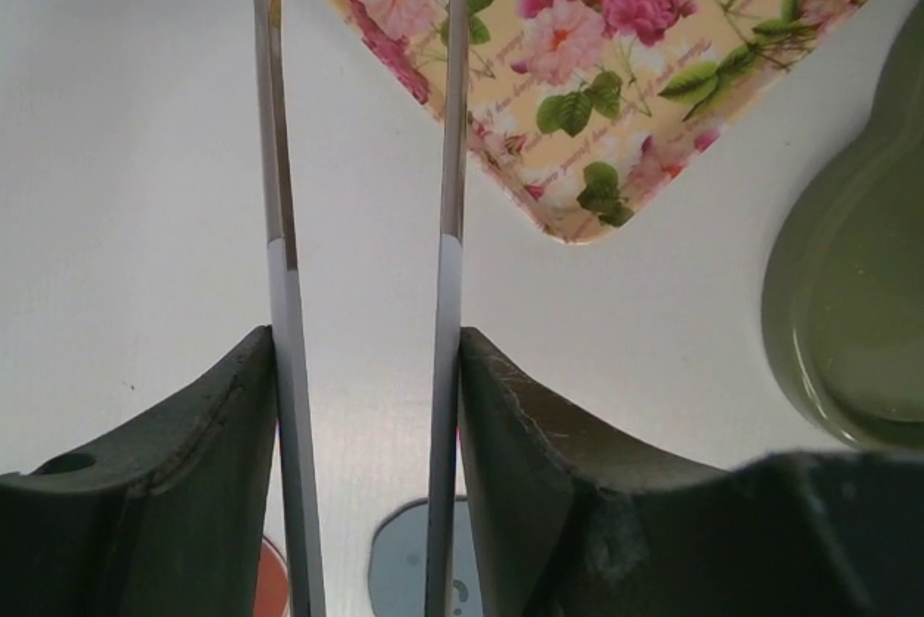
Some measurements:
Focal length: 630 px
Query: Where is the floral tray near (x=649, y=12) left-right relative to the gripper fingers, and how far?
A) left 11.0 cm B) right 11.0 cm
Result: B) right 11.0 cm
Query: Forward gap along the gripper's axis between gripper tips and the floral tray?
A) 8.6 cm B) 15.2 cm
Result: B) 15.2 cm
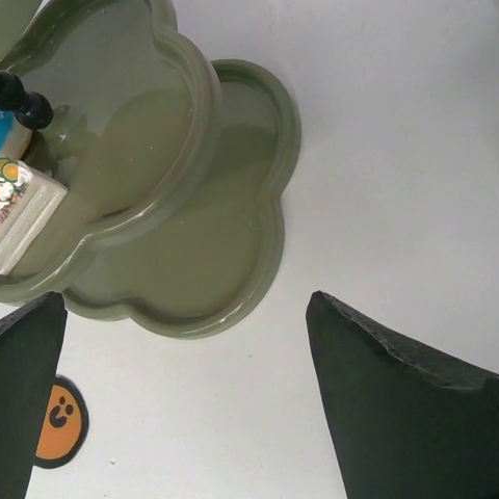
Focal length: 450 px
Query: Where is the cake slice near (x=20, y=198) left-right relative to the gripper fingers, and how far?
A) left 10.2 cm B) right 10.2 cm
Result: A) left 10.2 cm
Query: Forward gap along the gripper's axis between gripper tips and the cake slice near (x=20, y=198)?
A) 11.4 cm B) 22.3 cm C) 3.0 cm D) 5.8 cm
Result: A) 11.4 cm
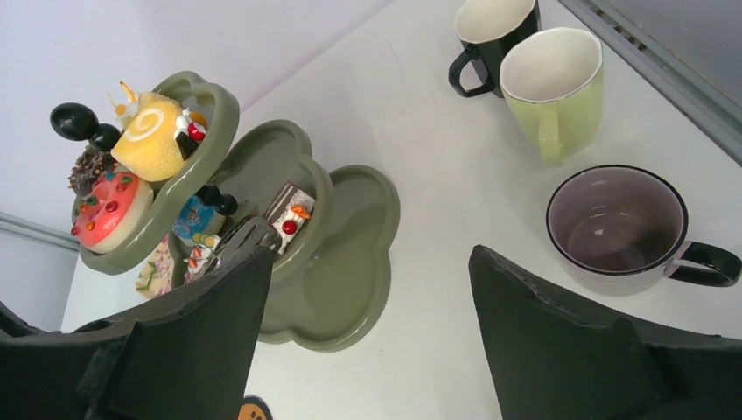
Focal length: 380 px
Query: Where is the dark-rimmed mug near (x=617, y=213) left-right relative to the gripper fingers, and how far?
A) right 21.5 cm B) left 21.5 cm
Result: A) right 21.5 cm
Query: Forward gap along the gripper's axis between gripper tips and the dark-rimmed mug near (x=617, y=213)?
A) 8.7 cm B) 24.1 cm C) 17.2 cm D) 12.2 cm
Result: D) 12.2 cm
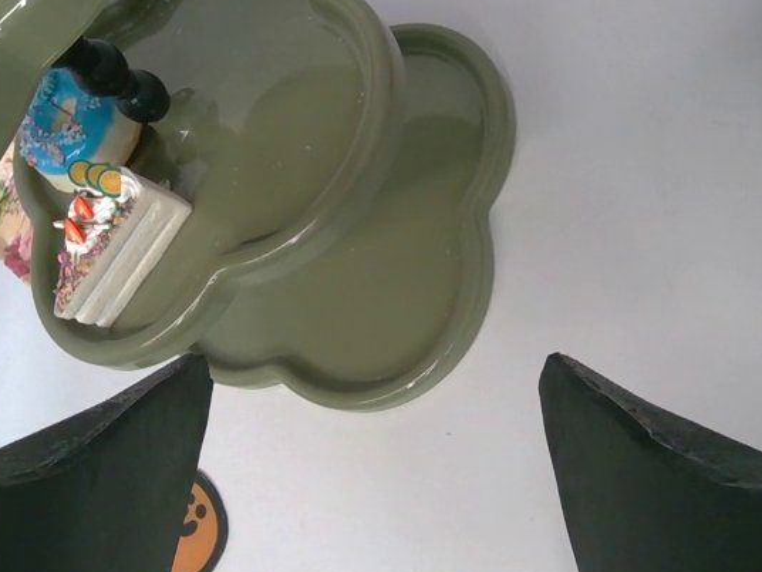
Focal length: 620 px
Query: Where is the cake slice near (x=127, y=216) left-right relative to the gripper fingers, and how far?
A) left 10.8 cm B) right 10.8 cm
Result: A) left 10.8 cm
Query: Forward gap along the gripper's axis between gripper tips and the cake slice near (x=127, y=216)?
A) 11.2 cm B) 22.5 cm
Result: A) 11.2 cm
